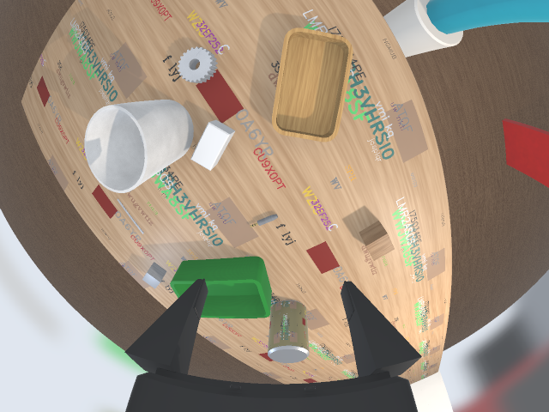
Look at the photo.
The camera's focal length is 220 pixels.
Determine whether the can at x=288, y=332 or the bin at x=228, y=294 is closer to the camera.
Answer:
can
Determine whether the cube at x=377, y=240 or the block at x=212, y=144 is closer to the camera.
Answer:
block
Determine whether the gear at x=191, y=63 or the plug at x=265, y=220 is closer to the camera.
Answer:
gear
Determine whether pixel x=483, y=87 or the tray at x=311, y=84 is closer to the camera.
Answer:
tray at x=311, y=84
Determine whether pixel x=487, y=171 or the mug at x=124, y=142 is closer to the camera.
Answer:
mug at x=124, y=142
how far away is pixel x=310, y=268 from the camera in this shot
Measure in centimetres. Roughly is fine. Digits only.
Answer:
36
